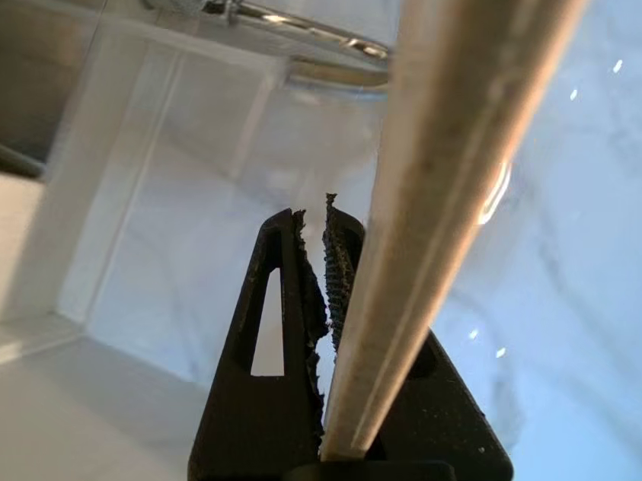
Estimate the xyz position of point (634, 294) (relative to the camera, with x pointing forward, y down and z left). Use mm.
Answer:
(580, 61, -347)

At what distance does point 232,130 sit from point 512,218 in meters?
0.349

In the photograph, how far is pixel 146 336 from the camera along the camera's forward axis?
604 mm

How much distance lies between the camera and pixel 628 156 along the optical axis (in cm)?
58.4

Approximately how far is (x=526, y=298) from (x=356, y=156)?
0.836ft

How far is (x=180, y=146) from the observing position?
608 mm

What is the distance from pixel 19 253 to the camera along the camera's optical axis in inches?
19.31

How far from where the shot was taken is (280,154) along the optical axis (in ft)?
1.973

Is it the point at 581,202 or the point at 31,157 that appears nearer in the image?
the point at 31,157

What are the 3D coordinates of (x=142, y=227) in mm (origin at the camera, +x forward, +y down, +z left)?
(608, -16, 230)

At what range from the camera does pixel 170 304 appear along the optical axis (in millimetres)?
604

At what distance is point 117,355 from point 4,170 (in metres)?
0.253

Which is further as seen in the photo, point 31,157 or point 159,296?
point 159,296

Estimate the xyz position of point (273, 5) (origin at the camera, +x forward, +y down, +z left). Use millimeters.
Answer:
(593, -286, 60)

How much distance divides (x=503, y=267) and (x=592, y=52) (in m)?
0.265

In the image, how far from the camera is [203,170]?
60.6cm

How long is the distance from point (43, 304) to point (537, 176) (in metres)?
0.608

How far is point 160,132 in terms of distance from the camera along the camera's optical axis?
60.9 cm

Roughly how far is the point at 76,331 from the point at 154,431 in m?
0.210

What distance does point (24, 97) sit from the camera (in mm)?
493
